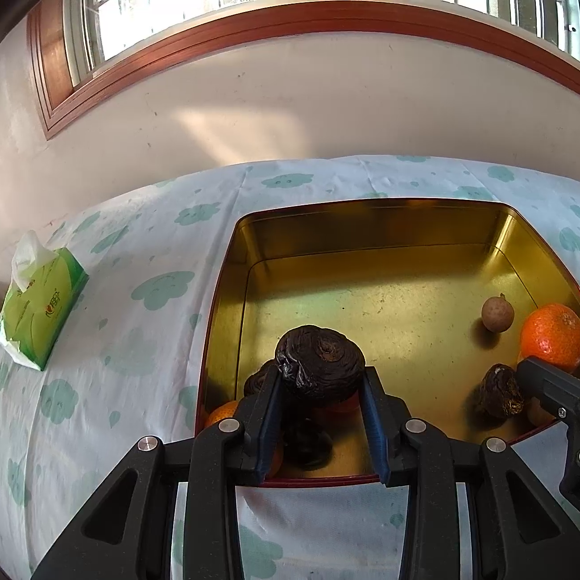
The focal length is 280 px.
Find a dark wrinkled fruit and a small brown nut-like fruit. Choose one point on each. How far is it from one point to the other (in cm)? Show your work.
Dark wrinkled fruit: at (320, 365), depth: about 10.6 cm
Small brown nut-like fruit: at (498, 312), depth: about 15.8 cm
Gap across the image: about 12.2 cm
Depth gap = 15.8 - 10.6 = 5.2 cm
Total distance = sqrt(gap across the image^2 + depth gap^2) = sqrt(12.2^2 + 5.2^2) = 13.3 cm
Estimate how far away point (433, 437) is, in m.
0.069
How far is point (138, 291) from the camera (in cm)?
22.4
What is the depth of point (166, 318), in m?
0.199
